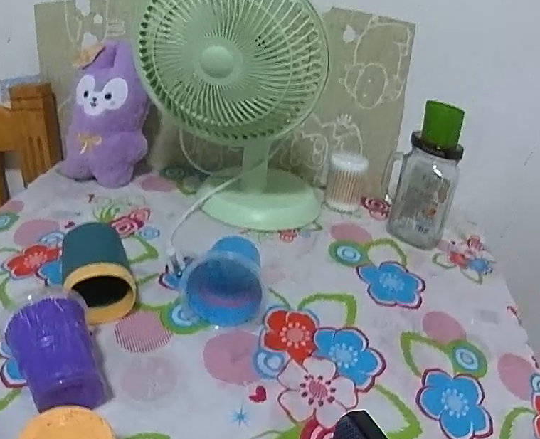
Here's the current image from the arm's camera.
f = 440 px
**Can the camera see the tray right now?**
No.

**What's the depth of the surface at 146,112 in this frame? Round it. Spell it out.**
Sixty-three centimetres.

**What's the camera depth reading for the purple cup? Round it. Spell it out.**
Twenty-six centimetres.

